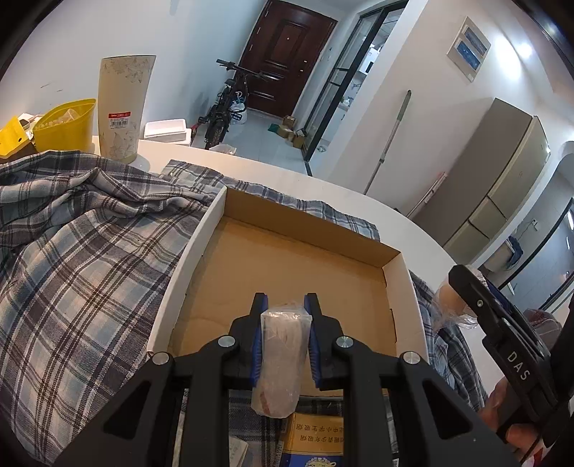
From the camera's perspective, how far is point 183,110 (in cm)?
148.3

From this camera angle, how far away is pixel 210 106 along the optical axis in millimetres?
2287

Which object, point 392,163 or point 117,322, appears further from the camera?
point 392,163

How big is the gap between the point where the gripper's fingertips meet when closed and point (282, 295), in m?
0.08

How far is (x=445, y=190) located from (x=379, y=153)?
704mm

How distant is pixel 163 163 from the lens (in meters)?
0.28

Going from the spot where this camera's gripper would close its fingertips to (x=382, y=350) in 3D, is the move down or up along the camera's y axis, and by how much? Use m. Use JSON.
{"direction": "down", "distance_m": 0.081}

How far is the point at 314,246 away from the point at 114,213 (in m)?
0.24

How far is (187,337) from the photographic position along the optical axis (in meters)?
0.15

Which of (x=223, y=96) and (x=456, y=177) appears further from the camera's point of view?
(x=223, y=96)

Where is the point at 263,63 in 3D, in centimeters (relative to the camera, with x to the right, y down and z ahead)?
(-38.7, -293.2, 273.6)

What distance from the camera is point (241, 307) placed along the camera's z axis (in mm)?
182

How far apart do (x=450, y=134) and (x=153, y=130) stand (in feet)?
6.54

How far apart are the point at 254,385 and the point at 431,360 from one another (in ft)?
0.78

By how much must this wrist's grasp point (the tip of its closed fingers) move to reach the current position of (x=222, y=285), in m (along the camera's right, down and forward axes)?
(-0.057, 0.003, 0.058)

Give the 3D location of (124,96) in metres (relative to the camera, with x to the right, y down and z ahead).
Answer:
(-0.205, -0.184, 0.174)

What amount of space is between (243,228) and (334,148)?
1464mm

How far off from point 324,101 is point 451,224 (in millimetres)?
1931

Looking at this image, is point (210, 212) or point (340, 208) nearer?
point (210, 212)

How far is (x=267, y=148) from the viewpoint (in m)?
2.36

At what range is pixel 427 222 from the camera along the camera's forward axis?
1.59m

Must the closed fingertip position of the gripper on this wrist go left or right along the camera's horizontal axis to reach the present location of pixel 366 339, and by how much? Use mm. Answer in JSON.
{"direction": "right", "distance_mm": 84}

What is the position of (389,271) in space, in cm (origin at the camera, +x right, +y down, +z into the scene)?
(13.7, 3.8, 27.1)

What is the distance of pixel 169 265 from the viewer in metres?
0.18

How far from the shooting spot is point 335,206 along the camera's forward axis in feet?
1.27

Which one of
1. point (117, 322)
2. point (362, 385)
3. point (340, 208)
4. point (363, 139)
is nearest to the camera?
point (362, 385)

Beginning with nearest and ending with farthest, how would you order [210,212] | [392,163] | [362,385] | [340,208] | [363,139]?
[362,385] < [210,212] < [340,208] < [363,139] < [392,163]
